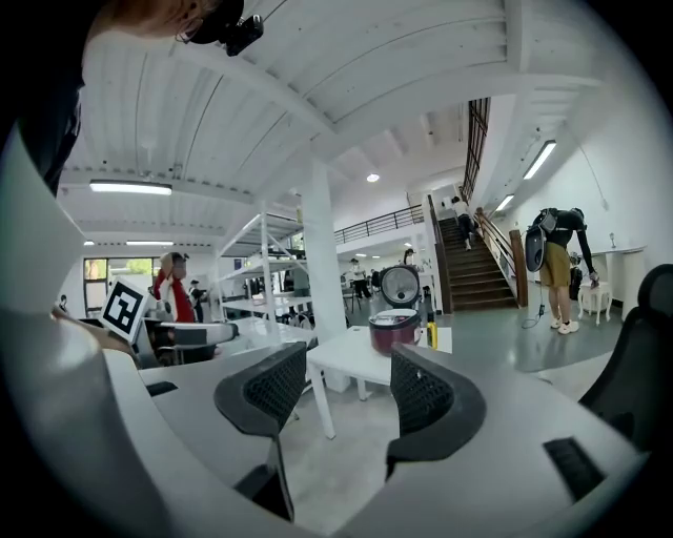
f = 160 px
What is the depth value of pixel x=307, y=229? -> about 161 centimetres
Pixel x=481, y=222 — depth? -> about 355 centimetres
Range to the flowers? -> not found
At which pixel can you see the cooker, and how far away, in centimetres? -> x=393, y=331, 67 centimetres
